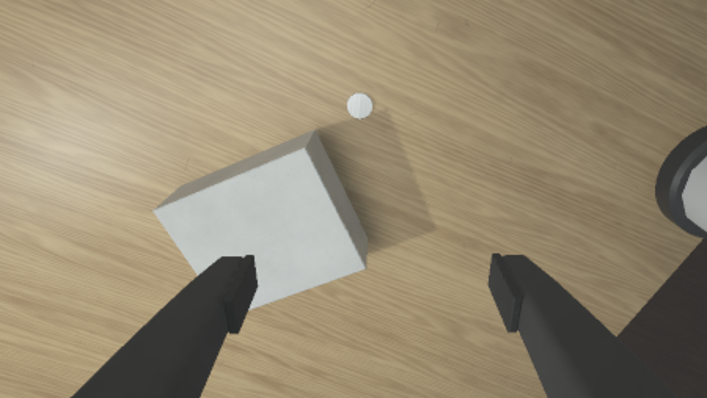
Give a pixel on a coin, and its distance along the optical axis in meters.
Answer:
[360,106], 0.301 meters

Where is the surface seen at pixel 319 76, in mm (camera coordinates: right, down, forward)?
(-23, -86, 296)

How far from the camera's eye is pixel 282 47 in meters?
0.29

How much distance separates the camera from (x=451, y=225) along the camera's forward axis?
33.9 cm

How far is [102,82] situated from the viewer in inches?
12.10

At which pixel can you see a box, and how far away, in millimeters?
(271, 219), 293 millimeters

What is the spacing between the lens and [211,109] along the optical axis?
0.31 metres

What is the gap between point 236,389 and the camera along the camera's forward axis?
1.393ft

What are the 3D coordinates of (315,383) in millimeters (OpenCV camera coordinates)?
(-37, 180, 416)

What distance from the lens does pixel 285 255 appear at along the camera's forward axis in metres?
0.30

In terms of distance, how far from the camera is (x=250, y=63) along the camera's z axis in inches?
11.65

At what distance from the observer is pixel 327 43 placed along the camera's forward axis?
0.29 m

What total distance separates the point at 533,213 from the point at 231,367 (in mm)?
312
